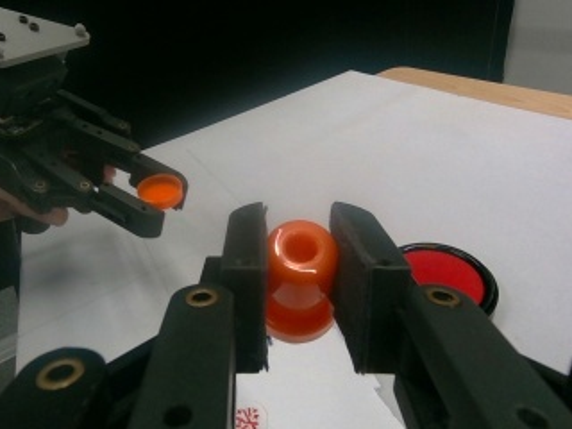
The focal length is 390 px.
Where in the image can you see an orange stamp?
(299, 269)

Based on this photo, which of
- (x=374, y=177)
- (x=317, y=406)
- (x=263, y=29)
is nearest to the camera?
(x=317, y=406)

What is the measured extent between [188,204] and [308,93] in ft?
0.910

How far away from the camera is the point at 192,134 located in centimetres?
51.2

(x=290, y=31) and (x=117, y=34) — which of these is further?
(x=290, y=31)

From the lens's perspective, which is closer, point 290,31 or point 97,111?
point 97,111

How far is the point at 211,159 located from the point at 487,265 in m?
0.300

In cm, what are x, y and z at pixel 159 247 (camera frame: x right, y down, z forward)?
(-10.7, 2.8, 32.5)

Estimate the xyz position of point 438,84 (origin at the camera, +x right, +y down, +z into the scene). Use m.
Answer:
(0.209, -0.178, 0.543)

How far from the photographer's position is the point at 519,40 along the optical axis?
1.525 meters

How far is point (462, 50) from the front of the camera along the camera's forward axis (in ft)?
4.158

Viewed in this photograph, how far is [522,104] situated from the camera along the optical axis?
0.456m

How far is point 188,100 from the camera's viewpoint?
0.722 m

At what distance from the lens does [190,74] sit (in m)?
0.775

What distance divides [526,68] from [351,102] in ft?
4.645

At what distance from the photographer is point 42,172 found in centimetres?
21.4

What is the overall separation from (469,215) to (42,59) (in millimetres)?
294

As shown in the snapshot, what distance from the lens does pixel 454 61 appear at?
1.266 meters
